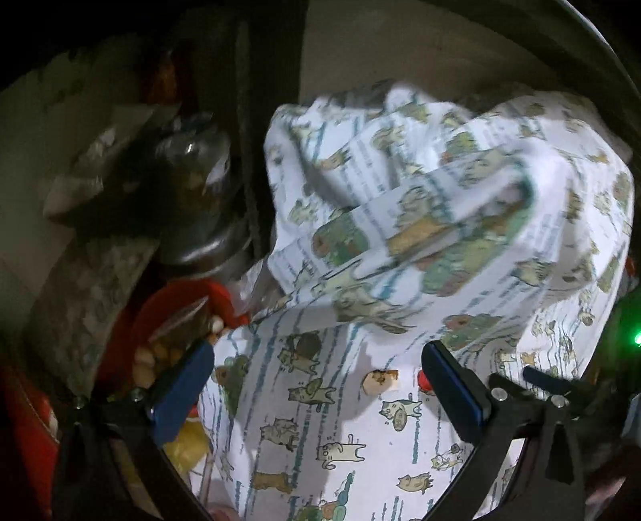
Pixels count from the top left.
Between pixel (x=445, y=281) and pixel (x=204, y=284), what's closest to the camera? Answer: Pixel (x=445, y=281)
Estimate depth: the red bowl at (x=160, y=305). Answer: 38.8 centimetres
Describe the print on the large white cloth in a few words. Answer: Cartoon animals and blue streaks
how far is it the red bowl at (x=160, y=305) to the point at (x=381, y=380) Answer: 39.3 centimetres
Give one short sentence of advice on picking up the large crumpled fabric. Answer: Pinch a raised fold and lift slowly so that nothing caught in the cloth is dragged along.
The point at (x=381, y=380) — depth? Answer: 25.1 centimetres
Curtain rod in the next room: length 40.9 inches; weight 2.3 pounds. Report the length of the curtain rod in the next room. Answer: 40.9 inches
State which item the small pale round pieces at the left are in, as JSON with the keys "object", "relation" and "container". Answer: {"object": "small pale round pieces", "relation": "in", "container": "red container"}
